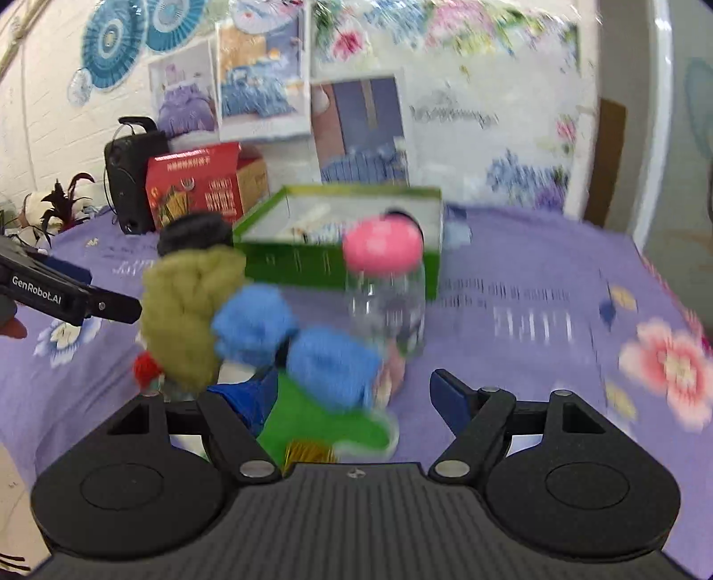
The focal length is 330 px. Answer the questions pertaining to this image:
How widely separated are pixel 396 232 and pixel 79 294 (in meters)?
0.230

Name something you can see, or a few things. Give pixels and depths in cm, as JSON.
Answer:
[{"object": "blue pom", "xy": [331, 367], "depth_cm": 22.8}, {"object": "jar", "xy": [386, 289], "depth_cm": 26.4}]

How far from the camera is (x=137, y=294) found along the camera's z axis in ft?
1.375

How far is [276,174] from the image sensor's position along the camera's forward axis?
64.6 centimetres

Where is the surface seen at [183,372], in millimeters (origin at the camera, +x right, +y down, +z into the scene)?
(-143, 65, 240)

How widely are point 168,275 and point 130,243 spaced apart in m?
0.469

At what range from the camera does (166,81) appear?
55.1 centimetres

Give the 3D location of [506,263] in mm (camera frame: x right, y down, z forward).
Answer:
(211, -41, 440)

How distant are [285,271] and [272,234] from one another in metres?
0.153

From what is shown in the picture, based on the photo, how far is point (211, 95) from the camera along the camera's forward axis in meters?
0.559

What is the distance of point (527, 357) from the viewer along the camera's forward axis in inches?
11.77

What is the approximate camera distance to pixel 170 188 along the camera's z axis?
1.819 ft

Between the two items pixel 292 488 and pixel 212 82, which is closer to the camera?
pixel 292 488

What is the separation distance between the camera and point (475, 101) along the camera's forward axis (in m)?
0.468

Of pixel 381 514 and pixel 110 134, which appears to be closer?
pixel 381 514

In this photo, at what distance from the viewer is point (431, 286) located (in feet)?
1.228

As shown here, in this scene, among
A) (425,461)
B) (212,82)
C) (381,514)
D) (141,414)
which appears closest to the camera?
(381,514)

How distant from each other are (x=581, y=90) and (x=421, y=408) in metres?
0.582
